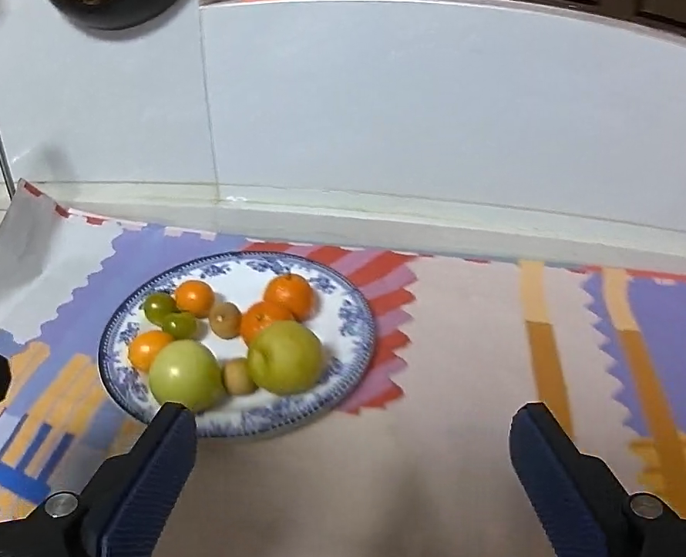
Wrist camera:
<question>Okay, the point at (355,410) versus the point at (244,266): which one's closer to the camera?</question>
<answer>The point at (355,410).</answer>
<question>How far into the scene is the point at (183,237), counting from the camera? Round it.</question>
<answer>Approximately 19in.</answer>
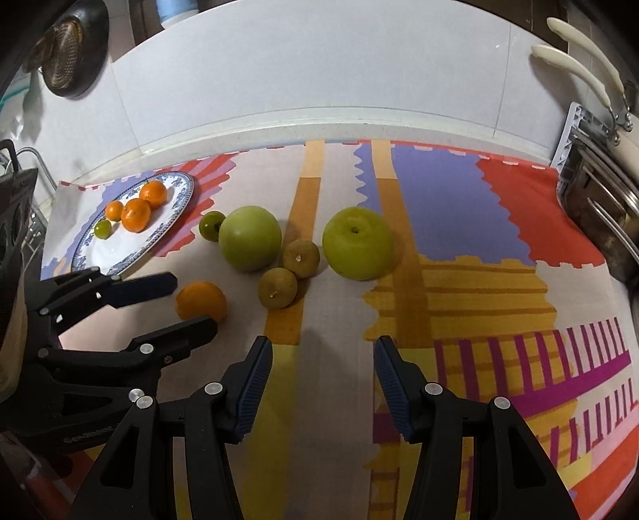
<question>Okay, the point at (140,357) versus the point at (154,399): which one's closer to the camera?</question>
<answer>The point at (154,399).</answer>
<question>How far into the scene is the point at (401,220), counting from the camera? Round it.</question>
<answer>Approximately 9in.</answer>
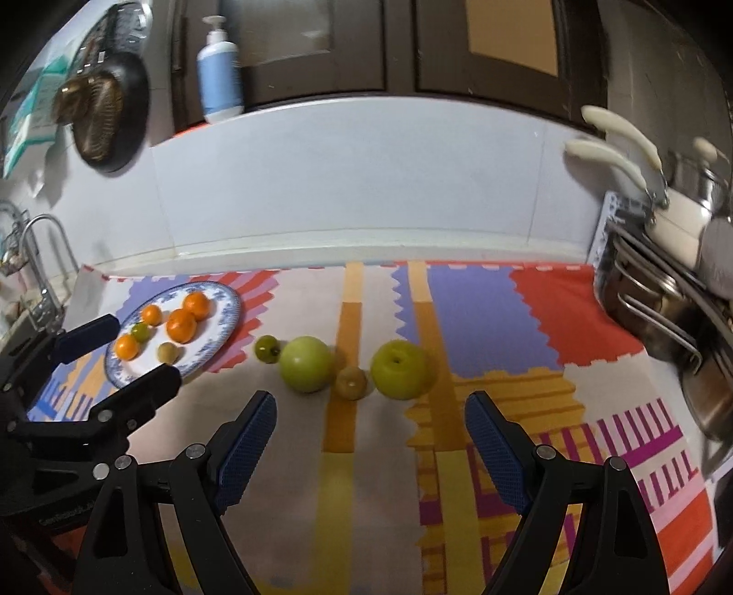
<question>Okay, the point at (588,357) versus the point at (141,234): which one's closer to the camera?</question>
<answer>The point at (588,357).</answer>
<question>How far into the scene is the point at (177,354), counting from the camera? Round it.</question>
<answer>Approximately 11in.</answer>
